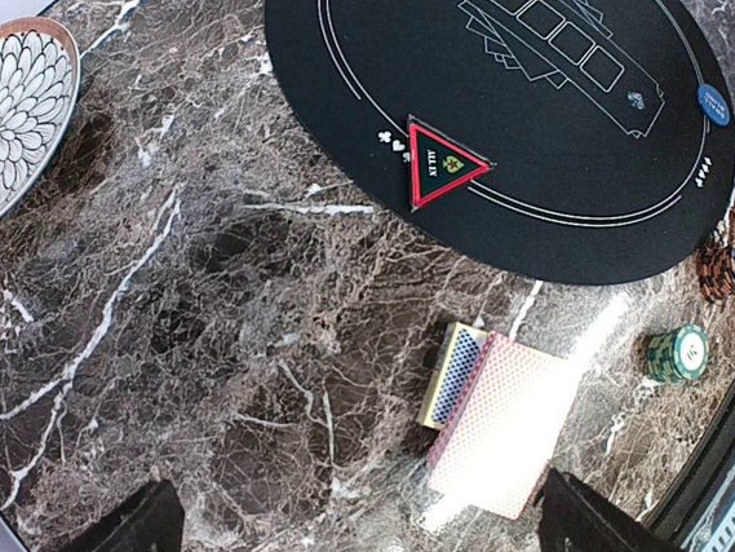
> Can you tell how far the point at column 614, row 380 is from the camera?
Looks like 28.3 centimetres.
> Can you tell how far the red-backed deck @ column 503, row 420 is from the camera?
Looks like 23.7 centimetres.
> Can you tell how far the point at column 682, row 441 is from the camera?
Looks like 27.9 centimetres.
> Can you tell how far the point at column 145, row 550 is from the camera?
Looks like 7.3 centimetres.
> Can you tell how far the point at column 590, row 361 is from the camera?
Looks like 28.4 centimetres.
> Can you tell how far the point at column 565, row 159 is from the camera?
Looks like 30.8 centimetres.
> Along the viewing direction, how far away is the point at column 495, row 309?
28.5 centimetres or so.
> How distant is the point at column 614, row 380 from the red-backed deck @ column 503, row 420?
About 11.2 centimetres, straight-line.
